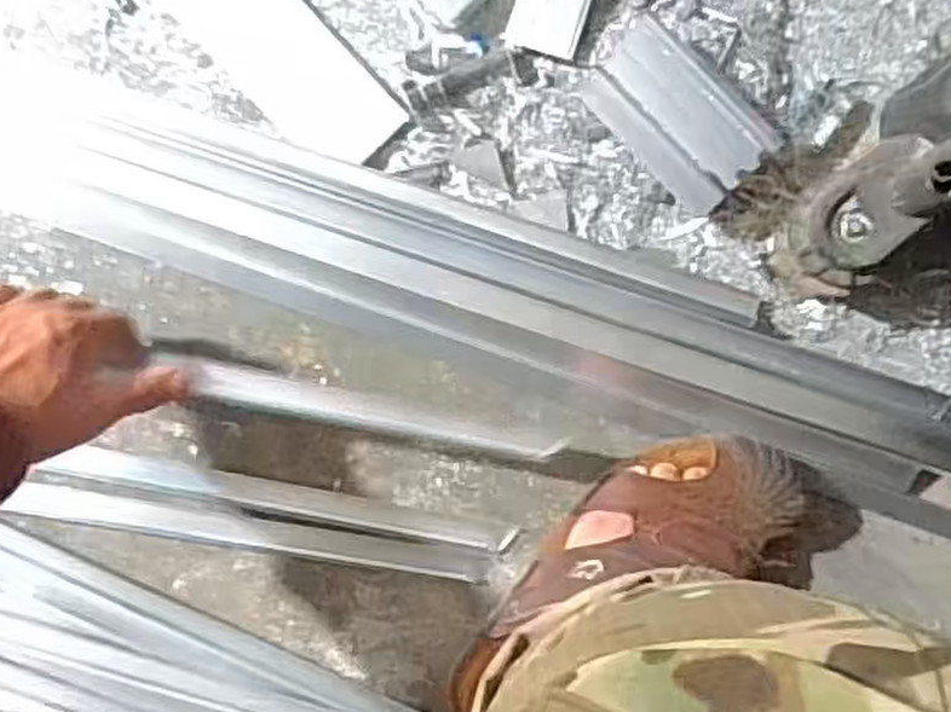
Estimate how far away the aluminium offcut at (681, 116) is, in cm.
55.7
